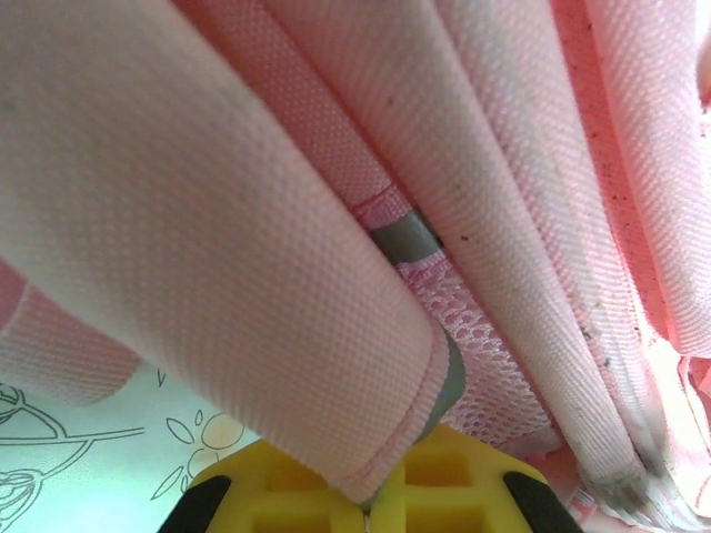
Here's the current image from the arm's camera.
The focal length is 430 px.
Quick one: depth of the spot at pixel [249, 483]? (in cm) about 6.1cm
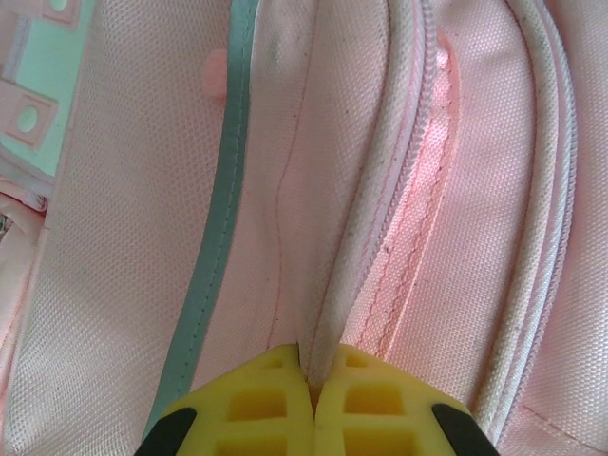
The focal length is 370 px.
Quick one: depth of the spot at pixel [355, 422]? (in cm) about 5.9cm
